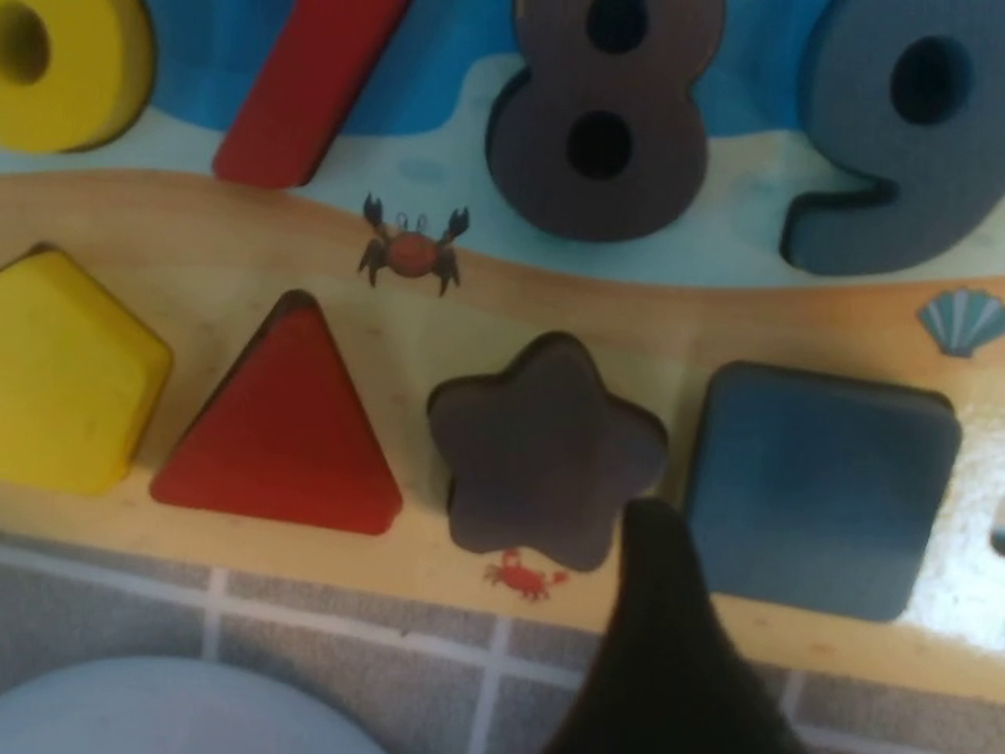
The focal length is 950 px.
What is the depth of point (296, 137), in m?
0.132
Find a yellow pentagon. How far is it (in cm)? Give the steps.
Position in the image: (71, 369)
Edges: (86, 274), (86, 494)
Apparent size = 494 - 274 = 220 px
Real size ≈ 3.4 cm
Depth = focal length * real size / apparent size = 950 * 3.4 / 220 = 14.7 cm
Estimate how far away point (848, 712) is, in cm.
15.9
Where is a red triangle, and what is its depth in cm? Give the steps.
Position in the image: (285, 429)
Edges: (218, 387), (396, 513)
Apparent size = sqrt((396 - 218)^2 + (513 - 387)^2) = 218 px
Real size ≈ 3.4 cm
Depth = focal length * real size / apparent size = 950 * 3.4 / 218 = 14.8 cm
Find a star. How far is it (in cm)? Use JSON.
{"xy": [545, 448], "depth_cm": 14.2}
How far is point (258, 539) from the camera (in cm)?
15.8
